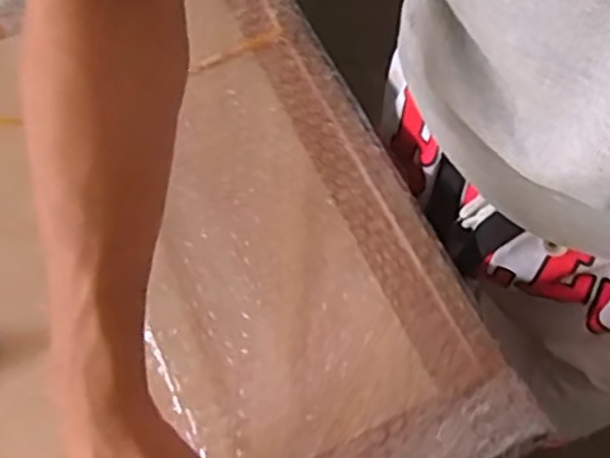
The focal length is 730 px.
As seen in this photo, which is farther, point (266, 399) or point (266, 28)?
point (266, 28)

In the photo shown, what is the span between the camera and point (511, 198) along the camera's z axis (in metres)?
0.461

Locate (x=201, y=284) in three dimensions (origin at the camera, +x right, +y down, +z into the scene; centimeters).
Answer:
(-6.8, 3.7, 49.2)

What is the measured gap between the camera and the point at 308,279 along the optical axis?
0.494 meters

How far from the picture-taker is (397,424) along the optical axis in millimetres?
438

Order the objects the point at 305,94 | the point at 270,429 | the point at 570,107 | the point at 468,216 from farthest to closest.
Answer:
the point at 305,94 → the point at 468,216 → the point at 270,429 → the point at 570,107

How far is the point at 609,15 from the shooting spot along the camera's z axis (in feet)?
0.798

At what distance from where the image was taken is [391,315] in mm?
473

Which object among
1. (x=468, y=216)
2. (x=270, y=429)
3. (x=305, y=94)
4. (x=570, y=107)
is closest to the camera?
(x=570, y=107)

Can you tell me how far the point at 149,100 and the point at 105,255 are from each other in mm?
78

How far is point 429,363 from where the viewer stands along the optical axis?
1.502 feet

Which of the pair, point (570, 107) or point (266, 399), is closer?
point (570, 107)

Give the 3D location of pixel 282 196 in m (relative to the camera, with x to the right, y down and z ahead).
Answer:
(-0.015, -0.024, 0.520)

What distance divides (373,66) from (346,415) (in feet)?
1.726

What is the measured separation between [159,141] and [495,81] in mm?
183

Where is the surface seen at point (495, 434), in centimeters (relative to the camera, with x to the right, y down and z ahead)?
(11.5, 12.2, 42.9)

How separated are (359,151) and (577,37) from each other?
0.277 m

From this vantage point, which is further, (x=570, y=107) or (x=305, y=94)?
(x=305, y=94)

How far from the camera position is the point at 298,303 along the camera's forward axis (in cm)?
48.4

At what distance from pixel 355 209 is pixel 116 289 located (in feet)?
0.673

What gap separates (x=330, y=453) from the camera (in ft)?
1.420

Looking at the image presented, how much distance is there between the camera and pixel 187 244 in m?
0.504

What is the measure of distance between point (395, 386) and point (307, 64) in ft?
0.874
